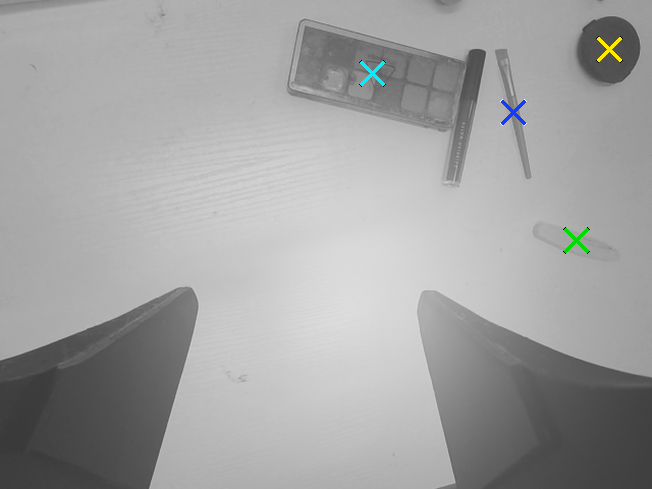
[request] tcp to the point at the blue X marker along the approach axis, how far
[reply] Roughly 20.2 cm ahead of the tips.
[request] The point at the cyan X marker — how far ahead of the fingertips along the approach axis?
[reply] Still 20.6 cm.
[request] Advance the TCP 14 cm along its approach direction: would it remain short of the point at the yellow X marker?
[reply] yes
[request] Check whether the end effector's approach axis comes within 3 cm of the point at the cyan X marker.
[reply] no
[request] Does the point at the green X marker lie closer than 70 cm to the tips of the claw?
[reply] yes
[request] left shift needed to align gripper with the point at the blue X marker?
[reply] no
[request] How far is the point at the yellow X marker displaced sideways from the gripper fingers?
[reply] My estimate is 23.2 cm right.
